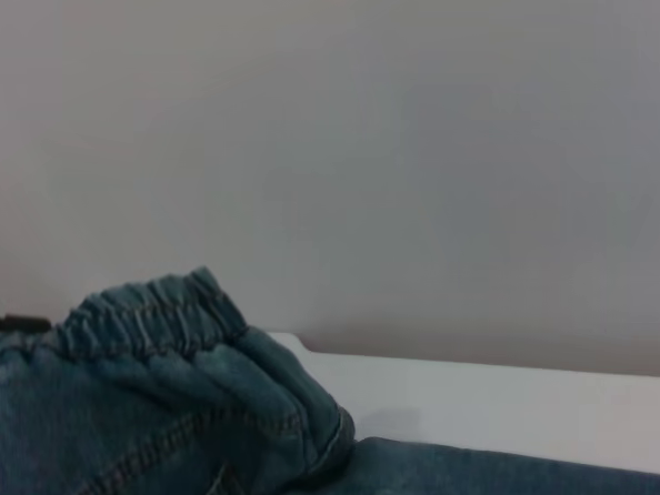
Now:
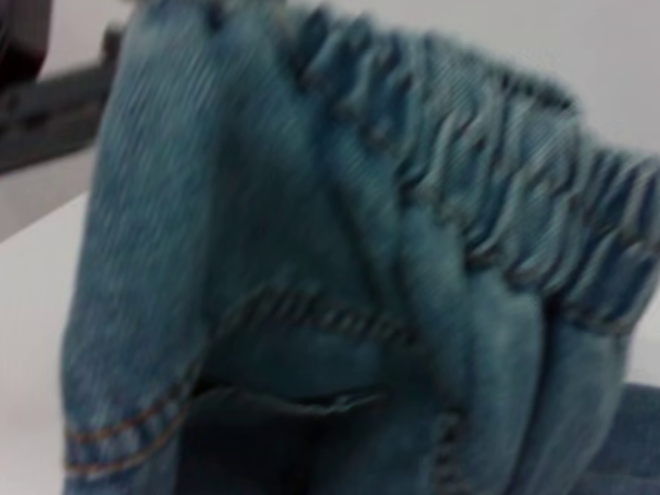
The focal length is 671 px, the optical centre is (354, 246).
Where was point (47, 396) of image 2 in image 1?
out of view
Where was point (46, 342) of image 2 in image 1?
out of view
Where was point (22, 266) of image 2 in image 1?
out of view
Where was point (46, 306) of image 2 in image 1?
out of view
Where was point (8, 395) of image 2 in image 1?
out of view
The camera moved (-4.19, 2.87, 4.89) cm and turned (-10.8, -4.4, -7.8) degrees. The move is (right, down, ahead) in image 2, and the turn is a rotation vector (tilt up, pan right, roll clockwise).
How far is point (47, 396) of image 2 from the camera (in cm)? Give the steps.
Same point in image 1: out of view, so can't triangulate
Depth by eye ≈ 43.9 cm
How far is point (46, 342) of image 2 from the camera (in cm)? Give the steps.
Same point in image 1: out of view, so can't triangulate
Depth by eye ≈ 50.0 cm
